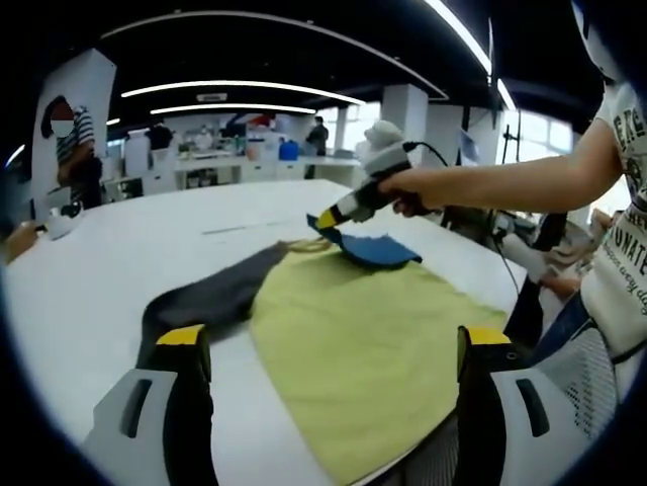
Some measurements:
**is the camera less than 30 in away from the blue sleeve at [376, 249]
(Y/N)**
Y.

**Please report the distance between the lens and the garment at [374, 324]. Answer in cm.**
27.3 cm.

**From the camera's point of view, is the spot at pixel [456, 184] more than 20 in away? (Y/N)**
N.

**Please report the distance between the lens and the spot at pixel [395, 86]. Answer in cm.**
335.3 cm.

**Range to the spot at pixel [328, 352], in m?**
0.225 m.

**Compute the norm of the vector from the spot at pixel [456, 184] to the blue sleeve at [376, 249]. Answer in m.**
0.268 m.

